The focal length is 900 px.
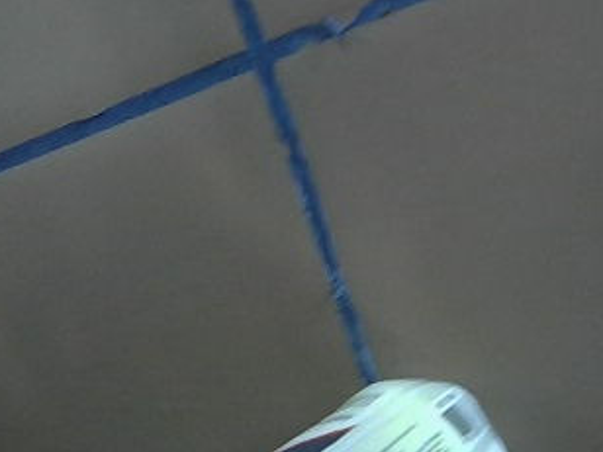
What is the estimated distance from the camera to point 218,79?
418 millimetres

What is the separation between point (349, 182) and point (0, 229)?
19.7 centimetres

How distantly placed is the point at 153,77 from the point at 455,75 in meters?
0.148

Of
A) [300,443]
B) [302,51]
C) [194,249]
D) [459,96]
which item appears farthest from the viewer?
[194,249]

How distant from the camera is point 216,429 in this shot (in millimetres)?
446

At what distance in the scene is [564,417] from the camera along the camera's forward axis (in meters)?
0.375

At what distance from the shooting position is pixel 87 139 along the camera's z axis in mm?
453

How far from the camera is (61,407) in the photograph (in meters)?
0.484

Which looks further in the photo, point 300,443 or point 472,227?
point 472,227

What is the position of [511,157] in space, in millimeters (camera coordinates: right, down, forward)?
(86, -28, 367)

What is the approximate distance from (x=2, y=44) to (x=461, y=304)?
0.873 feet

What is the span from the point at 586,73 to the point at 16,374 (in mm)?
329

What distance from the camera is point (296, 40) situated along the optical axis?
0.399 metres

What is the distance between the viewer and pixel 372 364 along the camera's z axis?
1.335ft

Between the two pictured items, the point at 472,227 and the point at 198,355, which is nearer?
the point at 472,227

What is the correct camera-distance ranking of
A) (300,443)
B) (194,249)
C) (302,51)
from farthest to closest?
(194,249), (302,51), (300,443)

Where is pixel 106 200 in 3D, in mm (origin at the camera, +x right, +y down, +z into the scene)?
(-96, -13, 453)

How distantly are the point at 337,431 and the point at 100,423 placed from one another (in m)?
0.189

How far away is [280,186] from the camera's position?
1.354 ft

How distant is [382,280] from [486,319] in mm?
48

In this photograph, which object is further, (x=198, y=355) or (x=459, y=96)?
(x=198, y=355)

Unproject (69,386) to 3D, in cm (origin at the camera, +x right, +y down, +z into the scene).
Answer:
(-11.8, 8.1, 47.9)

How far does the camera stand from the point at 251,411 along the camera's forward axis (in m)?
0.437
